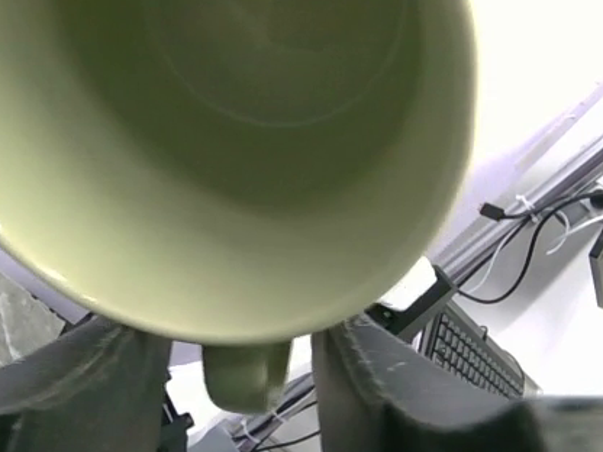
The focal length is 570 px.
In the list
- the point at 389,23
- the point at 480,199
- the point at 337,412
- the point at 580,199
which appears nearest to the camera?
the point at 337,412

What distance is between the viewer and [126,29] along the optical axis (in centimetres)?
13.3

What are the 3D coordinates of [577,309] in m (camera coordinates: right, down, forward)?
(0.436, 0.132, 0.927)

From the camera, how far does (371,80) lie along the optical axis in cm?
14.2

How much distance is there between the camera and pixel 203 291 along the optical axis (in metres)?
0.10

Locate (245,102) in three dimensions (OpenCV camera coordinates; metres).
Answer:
(-0.015, -0.033, 0.148)

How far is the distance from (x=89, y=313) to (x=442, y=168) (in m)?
0.79

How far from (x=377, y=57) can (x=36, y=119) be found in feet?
0.27

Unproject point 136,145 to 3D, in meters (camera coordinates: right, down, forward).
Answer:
(-0.036, -0.018, 0.123)

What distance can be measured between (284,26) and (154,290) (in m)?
0.08

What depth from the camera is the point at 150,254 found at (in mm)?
102

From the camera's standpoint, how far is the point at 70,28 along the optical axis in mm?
114

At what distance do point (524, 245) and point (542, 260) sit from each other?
12.4cm

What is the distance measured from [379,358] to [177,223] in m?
0.05

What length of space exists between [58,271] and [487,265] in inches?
30.87

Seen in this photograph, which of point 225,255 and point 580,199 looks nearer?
point 225,255

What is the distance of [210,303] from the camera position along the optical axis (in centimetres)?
9.5

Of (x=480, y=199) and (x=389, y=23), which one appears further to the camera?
(x=480, y=199)

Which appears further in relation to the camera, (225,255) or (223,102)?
(223,102)

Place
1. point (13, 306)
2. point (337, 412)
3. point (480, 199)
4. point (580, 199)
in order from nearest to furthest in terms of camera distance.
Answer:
1. point (337, 412)
2. point (13, 306)
3. point (580, 199)
4. point (480, 199)

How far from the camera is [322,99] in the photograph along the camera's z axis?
0.15m

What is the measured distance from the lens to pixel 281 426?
2.887 ft

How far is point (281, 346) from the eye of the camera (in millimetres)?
118
